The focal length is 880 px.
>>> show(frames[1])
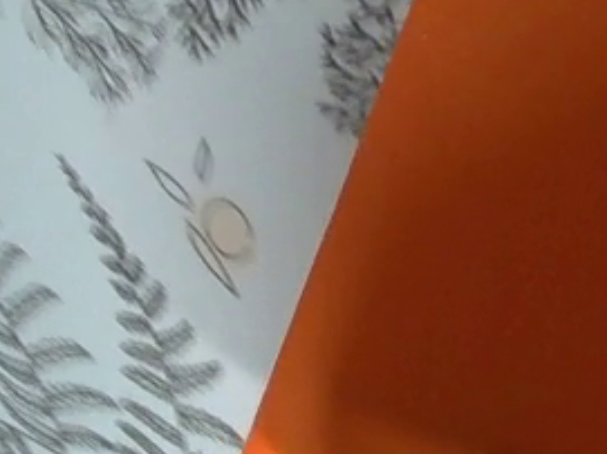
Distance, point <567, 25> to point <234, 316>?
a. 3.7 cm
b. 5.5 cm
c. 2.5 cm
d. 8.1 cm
b.
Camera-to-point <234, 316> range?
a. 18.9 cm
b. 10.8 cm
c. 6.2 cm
b.
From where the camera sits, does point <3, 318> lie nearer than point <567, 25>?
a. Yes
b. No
b.
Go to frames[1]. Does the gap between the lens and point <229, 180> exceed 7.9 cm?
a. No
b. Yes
b.
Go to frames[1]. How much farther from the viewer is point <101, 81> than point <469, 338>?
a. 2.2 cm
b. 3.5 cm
a.
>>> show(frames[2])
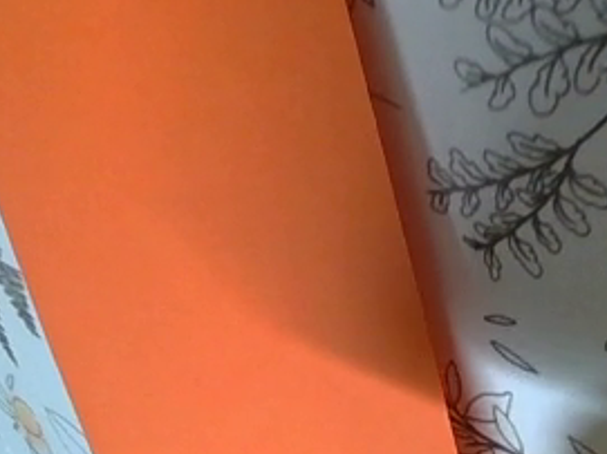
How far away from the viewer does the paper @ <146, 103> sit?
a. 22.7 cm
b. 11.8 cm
b.
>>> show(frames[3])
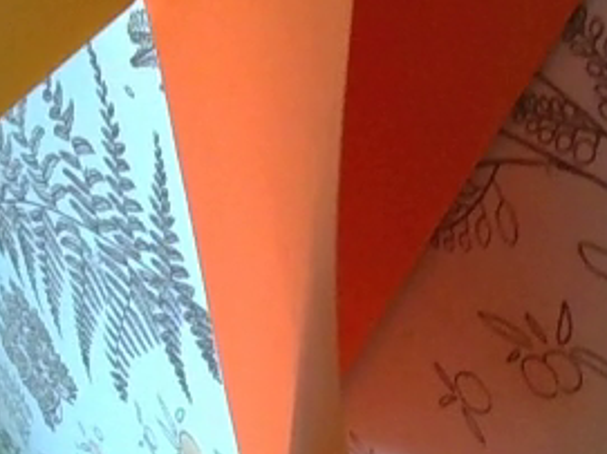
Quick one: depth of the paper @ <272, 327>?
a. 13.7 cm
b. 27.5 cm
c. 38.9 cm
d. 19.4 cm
a.
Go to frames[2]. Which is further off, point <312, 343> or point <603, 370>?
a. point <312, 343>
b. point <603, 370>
a.
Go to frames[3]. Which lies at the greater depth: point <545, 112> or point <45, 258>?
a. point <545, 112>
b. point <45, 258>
b.
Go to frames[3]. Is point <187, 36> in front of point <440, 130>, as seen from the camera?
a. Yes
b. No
b.
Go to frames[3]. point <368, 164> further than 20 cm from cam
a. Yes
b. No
b.
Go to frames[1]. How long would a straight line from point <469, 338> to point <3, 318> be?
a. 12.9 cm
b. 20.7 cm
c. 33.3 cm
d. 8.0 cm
d.
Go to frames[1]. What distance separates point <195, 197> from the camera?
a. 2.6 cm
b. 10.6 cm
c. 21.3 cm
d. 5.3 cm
b.
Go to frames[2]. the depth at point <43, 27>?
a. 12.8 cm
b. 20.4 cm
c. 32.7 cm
a.
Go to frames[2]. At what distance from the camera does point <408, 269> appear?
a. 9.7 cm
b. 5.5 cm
a.
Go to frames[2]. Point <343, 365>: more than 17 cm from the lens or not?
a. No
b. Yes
a.
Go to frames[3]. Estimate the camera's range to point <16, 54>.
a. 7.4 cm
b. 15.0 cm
a.
